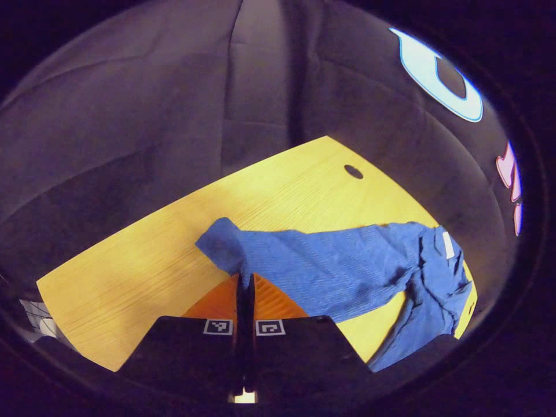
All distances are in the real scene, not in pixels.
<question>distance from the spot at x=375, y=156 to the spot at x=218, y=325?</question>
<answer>Approximately 52.5 cm.</answer>
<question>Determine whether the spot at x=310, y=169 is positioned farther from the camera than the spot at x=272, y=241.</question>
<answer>Yes</answer>
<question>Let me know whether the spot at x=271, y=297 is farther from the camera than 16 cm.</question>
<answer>No</answer>
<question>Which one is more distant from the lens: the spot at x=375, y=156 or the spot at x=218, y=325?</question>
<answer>The spot at x=375, y=156 sits farther back.</answer>
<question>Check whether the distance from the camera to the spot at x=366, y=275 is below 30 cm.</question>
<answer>Yes</answer>
